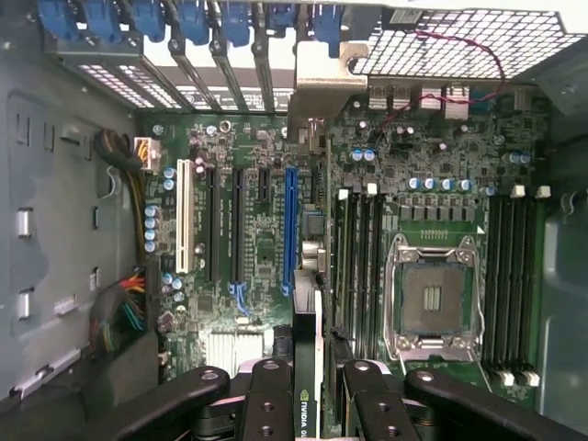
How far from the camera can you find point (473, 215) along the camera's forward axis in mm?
283

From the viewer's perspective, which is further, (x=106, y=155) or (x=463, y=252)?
(x=463, y=252)

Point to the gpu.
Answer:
(308, 277)

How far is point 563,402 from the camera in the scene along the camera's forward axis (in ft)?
0.884

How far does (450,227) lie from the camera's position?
0.289 meters

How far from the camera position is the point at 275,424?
0.078 metres

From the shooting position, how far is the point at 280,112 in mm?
281

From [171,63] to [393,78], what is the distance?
0.486 feet

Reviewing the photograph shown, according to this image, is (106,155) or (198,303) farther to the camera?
(198,303)

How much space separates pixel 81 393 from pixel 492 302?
0.289m

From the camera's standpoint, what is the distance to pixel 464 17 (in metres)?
0.158

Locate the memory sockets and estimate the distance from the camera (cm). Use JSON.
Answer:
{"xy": [354, 258], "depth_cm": 28.7}

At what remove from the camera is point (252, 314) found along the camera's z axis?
0.947 ft

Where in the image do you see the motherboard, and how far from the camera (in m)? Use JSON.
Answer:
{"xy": [258, 239], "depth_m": 0.287}

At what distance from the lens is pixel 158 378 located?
0.946 feet

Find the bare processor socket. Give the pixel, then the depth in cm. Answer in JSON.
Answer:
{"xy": [432, 294], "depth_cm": 29.0}

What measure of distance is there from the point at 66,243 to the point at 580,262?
13.38 inches

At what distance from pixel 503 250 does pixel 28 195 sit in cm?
31.8

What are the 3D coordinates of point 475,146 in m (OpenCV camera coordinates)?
(0.145, -0.062, 0.285)

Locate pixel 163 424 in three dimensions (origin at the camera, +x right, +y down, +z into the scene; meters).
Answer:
(-0.030, 0.047, 0.084)
